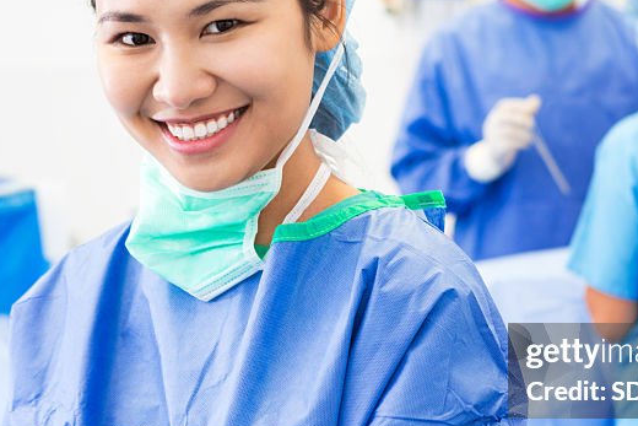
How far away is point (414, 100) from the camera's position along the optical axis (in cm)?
255

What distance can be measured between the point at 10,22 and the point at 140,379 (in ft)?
10.0

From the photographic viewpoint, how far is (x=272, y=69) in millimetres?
1000

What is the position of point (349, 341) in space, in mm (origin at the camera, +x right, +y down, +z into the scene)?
(24, 101, 952)

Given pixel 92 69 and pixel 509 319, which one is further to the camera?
pixel 92 69

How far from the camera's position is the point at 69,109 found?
13.0 ft

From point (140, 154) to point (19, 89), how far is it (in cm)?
54

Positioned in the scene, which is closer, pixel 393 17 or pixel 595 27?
pixel 595 27

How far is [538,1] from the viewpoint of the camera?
247 cm

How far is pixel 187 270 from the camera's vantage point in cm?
108

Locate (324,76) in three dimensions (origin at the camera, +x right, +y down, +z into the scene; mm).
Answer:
(5, -124, 1111)

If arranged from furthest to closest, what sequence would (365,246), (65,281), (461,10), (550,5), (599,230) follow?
1. (461,10)
2. (550,5)
3. (599,230)
4. (65,281)
5. (365,246)

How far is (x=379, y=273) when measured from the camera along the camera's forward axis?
3.19ft

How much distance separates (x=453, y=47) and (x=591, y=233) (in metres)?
0.77

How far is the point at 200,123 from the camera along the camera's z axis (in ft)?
3.35

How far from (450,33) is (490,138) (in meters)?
0.32

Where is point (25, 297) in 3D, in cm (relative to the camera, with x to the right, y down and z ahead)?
(-28, 8, 119)

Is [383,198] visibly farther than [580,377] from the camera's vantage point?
No

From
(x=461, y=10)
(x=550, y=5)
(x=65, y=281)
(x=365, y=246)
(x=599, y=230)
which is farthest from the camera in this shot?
(x=461, y=10)

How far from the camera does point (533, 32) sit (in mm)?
2489

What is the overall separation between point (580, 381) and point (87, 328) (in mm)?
994

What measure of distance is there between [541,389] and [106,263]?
2.64 ft

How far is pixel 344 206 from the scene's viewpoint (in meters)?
1.04
